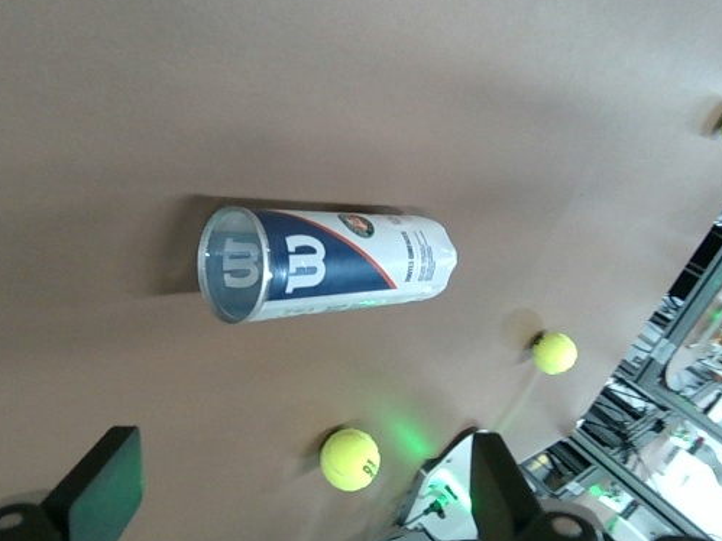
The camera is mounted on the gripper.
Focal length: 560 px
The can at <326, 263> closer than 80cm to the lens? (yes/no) Yes
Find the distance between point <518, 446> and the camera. Around 124.7cm.
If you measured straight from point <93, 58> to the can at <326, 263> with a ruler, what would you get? It comes to 17.9cm.
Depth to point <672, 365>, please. Close to 200.9cm.
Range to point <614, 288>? Maybe 106.5cm.
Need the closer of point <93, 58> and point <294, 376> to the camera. The closer one is point <93, 58>.
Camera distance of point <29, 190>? 28.2cm, roughly.
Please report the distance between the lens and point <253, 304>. That's 34.2cm.
